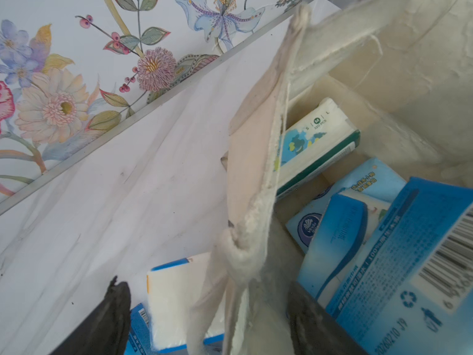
**Where would you grab the blue-and-white tissue pack at (372, 179), its left or right side, to pull it in toward the middle of the image?**
left

**Starting at the middle of the photo, does the path to the blue-and-white tissue pack at (372, 179) head towards or away from the right border?**
towards

